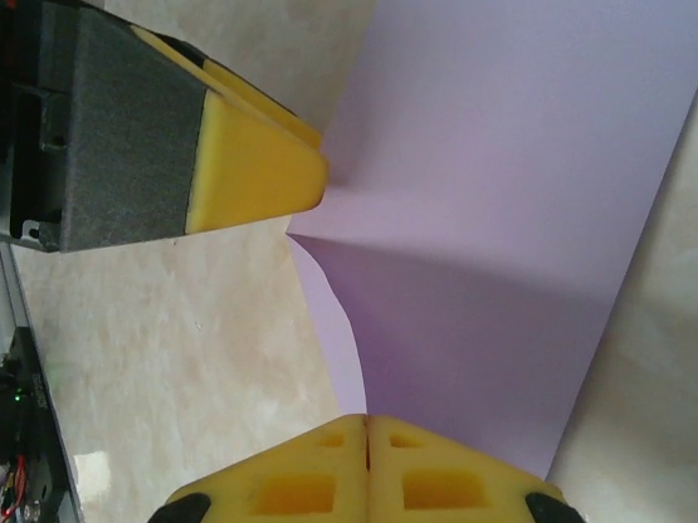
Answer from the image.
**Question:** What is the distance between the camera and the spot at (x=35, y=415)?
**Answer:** 39.2 cm.

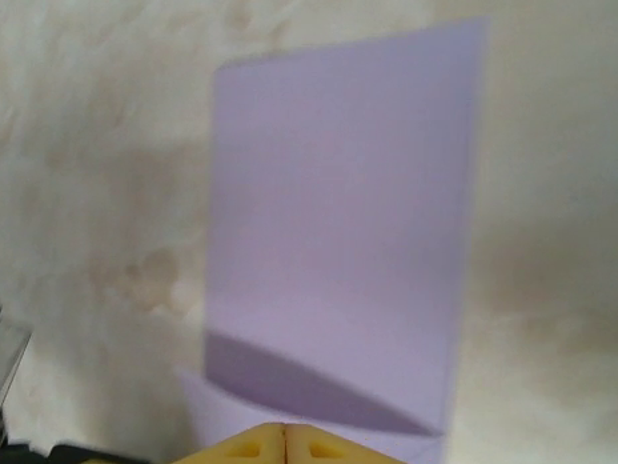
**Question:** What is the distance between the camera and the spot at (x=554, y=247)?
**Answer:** 11.6 cm.

